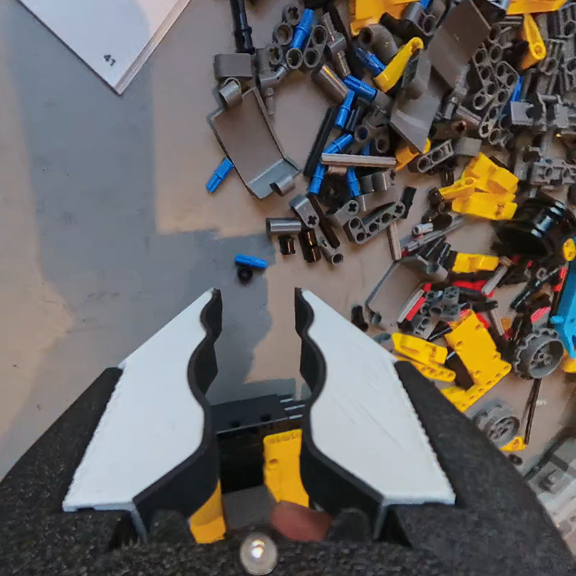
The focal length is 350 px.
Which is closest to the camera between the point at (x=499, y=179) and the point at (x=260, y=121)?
point at (x=260, y=121)
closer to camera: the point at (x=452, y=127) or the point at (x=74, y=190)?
point at (x=74, y=190)
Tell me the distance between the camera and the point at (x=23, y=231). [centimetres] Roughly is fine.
15
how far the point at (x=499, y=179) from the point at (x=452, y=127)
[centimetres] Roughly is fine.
4
